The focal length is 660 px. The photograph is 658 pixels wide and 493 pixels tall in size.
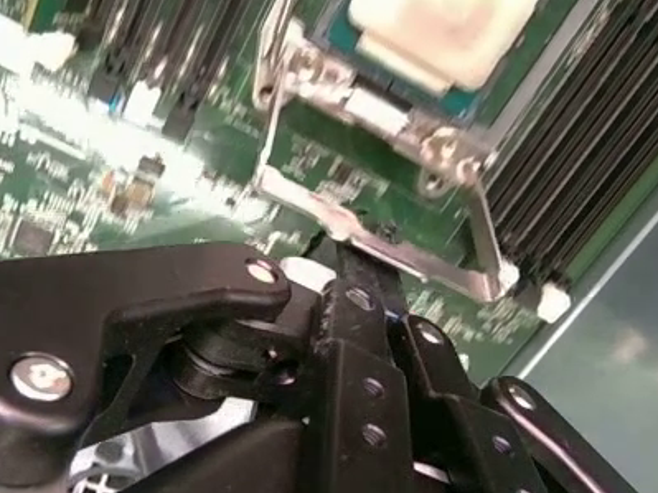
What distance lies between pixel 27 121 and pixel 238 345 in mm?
113

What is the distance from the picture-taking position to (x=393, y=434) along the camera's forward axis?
8.4 cm

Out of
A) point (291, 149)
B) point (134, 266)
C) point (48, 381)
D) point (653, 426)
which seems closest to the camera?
point (48, 381)

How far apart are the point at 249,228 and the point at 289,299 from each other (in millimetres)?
89

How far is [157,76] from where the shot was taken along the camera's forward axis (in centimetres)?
17.3

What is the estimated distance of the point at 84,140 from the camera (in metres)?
0.188

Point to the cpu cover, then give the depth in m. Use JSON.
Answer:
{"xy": [343, 79], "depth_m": 0.181}

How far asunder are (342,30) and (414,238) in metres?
0.068

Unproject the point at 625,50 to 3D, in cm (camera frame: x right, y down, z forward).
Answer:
(8.2, -5.4, 18.7)

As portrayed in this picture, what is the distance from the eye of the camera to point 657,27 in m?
0.185

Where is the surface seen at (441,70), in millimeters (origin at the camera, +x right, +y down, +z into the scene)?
(30, -47, 179)

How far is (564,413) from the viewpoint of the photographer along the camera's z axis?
0.201 meters

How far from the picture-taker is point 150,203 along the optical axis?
0.198 m

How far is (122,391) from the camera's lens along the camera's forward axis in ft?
0.305

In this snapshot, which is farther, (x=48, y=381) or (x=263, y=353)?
(x=263, y=353)

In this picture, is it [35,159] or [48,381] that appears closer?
[48,381]

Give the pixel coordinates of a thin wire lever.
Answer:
(485, 230)

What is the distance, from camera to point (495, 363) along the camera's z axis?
23.3 centimetres

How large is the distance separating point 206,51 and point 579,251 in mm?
129
